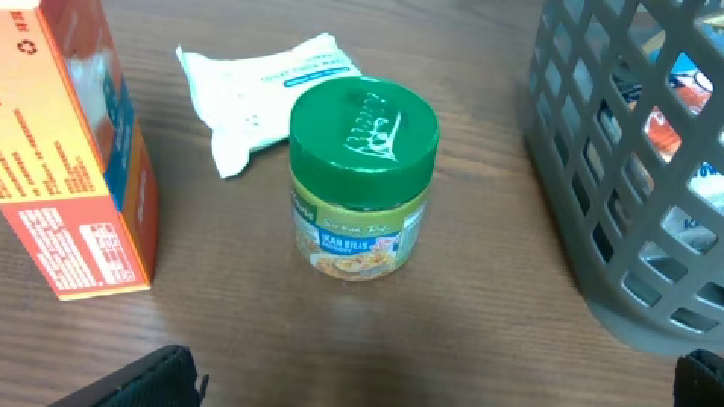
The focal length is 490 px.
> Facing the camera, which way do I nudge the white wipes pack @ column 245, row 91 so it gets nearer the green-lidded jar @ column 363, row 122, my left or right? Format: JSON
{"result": "left"}
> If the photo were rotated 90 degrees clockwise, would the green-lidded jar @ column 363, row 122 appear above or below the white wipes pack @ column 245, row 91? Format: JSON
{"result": "below"}
